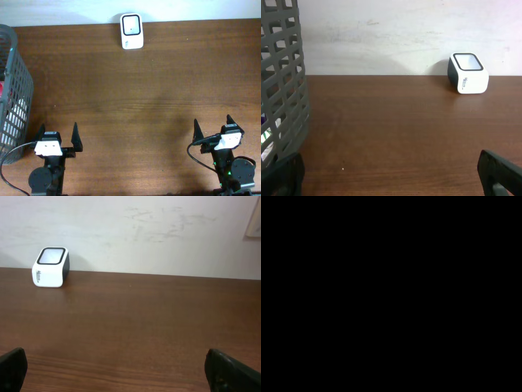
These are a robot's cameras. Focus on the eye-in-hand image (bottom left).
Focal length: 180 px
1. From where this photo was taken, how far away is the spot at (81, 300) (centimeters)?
approximately 46.1 cm
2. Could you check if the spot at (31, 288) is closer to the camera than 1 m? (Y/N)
Y
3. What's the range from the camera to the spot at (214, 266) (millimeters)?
approximately 616 mm
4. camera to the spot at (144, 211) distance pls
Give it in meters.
approximately 0.535 m
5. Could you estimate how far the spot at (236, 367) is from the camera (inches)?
approximately 3.0 in
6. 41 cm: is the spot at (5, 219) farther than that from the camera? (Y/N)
Y
